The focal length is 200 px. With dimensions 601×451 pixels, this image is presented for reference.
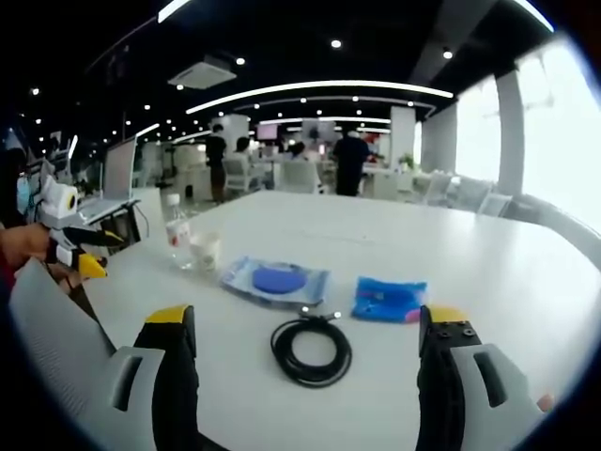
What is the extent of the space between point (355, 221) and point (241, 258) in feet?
1.551

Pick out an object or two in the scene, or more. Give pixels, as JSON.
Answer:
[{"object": "white table", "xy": [488, 254]}]

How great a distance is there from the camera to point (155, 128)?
3.973 meters

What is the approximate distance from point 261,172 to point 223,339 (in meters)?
3.620

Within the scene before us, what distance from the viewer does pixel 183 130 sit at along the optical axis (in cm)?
440.3

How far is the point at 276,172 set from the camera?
3.868 m

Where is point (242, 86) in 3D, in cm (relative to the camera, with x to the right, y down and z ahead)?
(-144.7, -314.0, 371.1)

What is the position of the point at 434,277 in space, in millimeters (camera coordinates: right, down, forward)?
(299, 129, 379)

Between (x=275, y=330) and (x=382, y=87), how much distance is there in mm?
5391

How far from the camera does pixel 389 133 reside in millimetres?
5088

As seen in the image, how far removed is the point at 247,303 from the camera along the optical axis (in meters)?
0.328

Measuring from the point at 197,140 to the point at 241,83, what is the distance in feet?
6.940

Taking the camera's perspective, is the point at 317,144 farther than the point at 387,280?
Yes

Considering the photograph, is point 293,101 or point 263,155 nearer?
point 263,155

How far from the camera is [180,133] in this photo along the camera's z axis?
173.43 inches

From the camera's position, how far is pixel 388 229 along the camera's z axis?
2.197 ft

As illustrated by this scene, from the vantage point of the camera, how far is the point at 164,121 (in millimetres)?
4020

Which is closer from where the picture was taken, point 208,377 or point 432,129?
point 208,377
